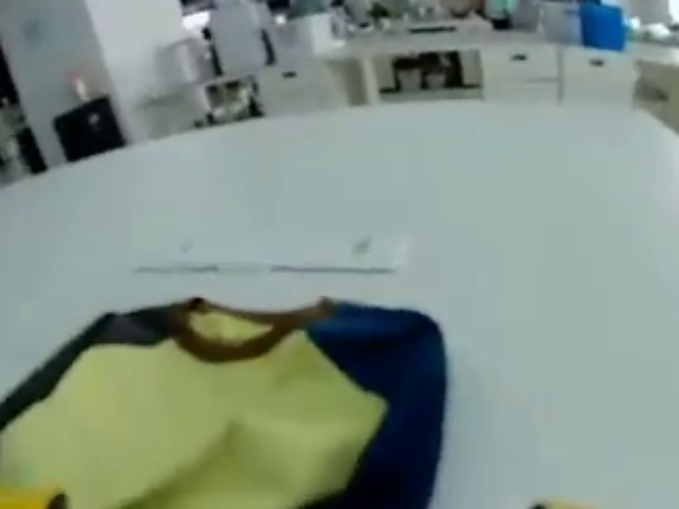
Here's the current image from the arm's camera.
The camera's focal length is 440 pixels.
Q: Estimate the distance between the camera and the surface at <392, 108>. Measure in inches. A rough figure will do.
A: 33 inches
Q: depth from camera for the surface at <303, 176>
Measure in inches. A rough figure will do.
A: 23 inches
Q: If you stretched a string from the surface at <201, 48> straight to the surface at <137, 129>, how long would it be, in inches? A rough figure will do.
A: 27 inches
